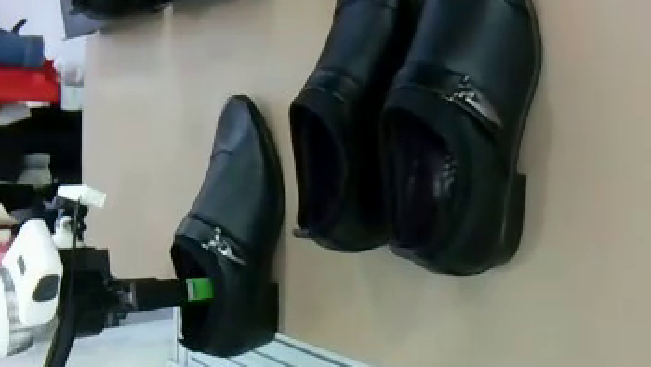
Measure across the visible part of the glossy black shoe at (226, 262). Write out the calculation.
True size ≈ 27.2 cm
Edge pixels: (221, 354), (235, 98)
Size in pixels = √((235 − 221)² + (354 − 98)²) = 256 px
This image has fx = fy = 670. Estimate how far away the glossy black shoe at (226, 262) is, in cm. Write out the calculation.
Distance from the camera = focal length × true size / size in pixels = 670 × 27.2 / 256 = 71.2 cm
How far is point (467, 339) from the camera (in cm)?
54.5
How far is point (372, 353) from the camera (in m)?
0.63
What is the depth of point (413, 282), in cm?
58.2
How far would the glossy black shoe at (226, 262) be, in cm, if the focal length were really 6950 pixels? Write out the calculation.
Distance from the camera = focal length × true size / size in pixels = 6950 × 27.2 / 256 = 738.4 cm
